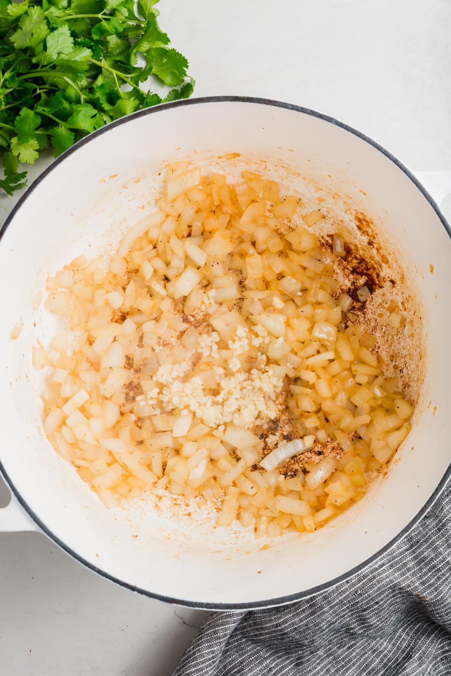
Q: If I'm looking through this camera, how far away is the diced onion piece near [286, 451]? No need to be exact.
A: Its depth is about 43 cm.
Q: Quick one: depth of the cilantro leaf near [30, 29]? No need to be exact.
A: 37 cm.
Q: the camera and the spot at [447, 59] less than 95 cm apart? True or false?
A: true
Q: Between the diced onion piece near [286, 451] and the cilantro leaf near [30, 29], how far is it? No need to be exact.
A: Roughly 27 cm in a straight line.
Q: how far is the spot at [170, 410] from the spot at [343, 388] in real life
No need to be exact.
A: ~10 cm
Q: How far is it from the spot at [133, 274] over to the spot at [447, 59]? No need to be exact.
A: Close to 23 cm.
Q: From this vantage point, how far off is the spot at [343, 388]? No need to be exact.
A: Approximately 42 cm.
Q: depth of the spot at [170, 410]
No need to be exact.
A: Close to 43 cm.
